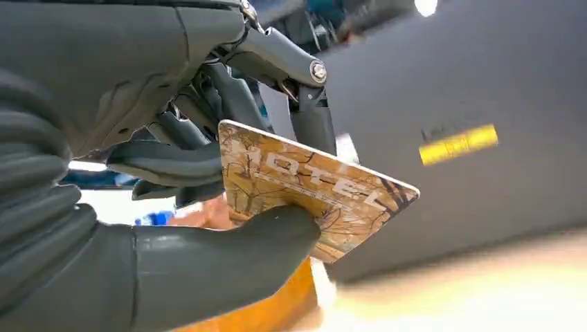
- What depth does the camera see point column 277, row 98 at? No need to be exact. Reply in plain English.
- 13 inches or so.
